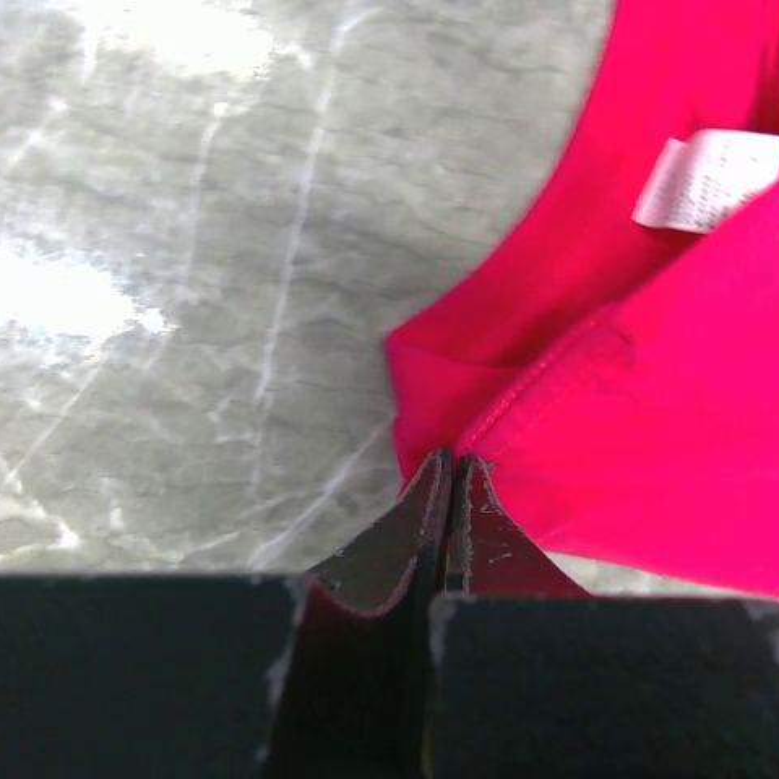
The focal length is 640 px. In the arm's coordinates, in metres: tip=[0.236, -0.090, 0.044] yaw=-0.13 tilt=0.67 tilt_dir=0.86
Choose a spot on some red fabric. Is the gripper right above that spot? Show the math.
Red fabric: pixel (758, 406)
Spot straight below the gripper: (421, 424)
Offset right in the image ≈ 0.119 m
Offset up in the image ≈ -0.010 m, ignoring height (the point only appears above the landing spot because of the viewpoint)
Image right, in the arm's axes = (cos(yaw), sin(yaw)) = (cos(-0.13), sin(-0.13)) = (0.992, -0.130)
Image up, in the arm's axes = (-sin(yaw), cos(yaw)) = (0.130, 0.992)
Move = offset right · image right + offset up · image up = 0.119 · (0.992, -0.130) + (-0.010) · (0.130, 0.992) = (0.117, -0.025) m
Target = tip + move = (0.236, -0.090) + (0.117, -0.025) = (0.353, -0.115) m
Distance to move = √(0.117² + (-0.025)²) = 0.120 m
Lined up (within 0.02 m)? 0.120 ≥ 0.02, so no
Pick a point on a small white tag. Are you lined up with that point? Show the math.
Small white tag: pixel (705, 177)
Spot straight below the gripper: (421, 424)
Offset right in the image ≈ 0.074 m
Offset up in the image ≈ 0.066 m
Image right, in the arm's axes = (cos(yaw), sin(yaw)) = (cos(-0.13), sin(-0.13)) = (0.992, -0.130)
Image up, in the arm's axes = (-sin(yaw), cos(yaw)) = (0.130, 0.992)
Move = offset right · image right + offset up · image up = 0.074 · (0.992, -0.130) + 0.066 · (0.130, 0.992) = (0.082, 0.056) m
Target = tip + move = (0.236, -0.090) + (0.082, 0.056) = (0.318, -0.034) m
Distance to move = √(0.082² + 0.056²) = 0.099 m
Lined up (within 0.02 m)? 0.099 ≥ 0.02, so no
